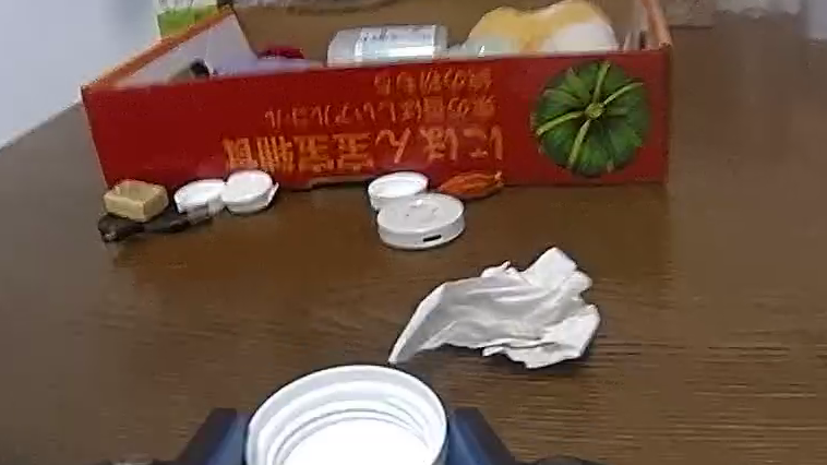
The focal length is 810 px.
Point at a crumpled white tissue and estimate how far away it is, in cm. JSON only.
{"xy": [510, 314], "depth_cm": 27.1}
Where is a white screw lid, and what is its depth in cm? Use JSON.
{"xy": [345, 456], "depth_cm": 14.0}
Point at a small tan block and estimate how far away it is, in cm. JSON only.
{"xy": [134, 200], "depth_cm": 44.8}
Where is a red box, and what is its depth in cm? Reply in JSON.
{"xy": [376, 129], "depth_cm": 41.8}
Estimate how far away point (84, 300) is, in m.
0.376
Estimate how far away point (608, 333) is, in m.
0.288
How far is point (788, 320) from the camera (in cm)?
27.3
